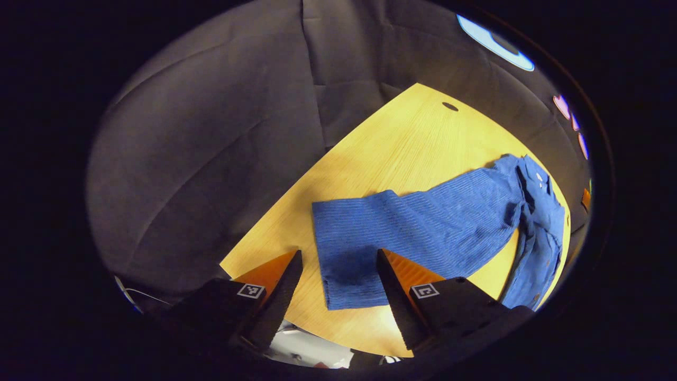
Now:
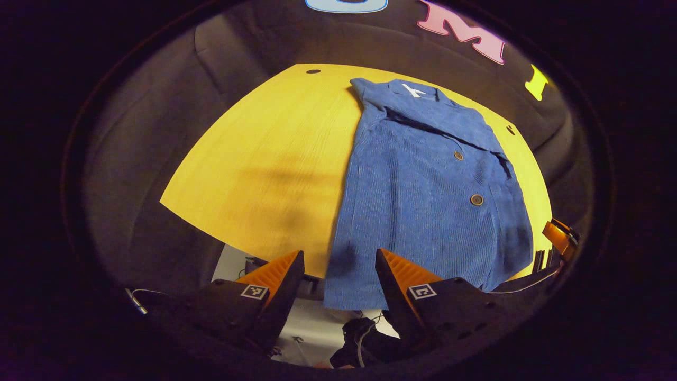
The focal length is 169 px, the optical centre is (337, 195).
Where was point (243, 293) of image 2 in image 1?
on the gripper
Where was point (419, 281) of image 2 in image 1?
on the gripper
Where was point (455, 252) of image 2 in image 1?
out of view
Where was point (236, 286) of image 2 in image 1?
on the gripper
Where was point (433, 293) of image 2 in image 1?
on the gripper
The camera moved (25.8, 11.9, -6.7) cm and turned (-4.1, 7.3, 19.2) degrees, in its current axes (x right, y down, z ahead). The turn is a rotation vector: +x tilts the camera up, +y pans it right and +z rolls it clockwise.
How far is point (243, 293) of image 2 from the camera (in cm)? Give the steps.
Match in image 1: it moves with the camera, so can't triangulate
Depth ≈ 6.3 cm
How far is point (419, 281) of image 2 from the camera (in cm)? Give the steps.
Match in image 1: it moves with the camera, so can't triangulate
Depth ≈ 8.3 cm
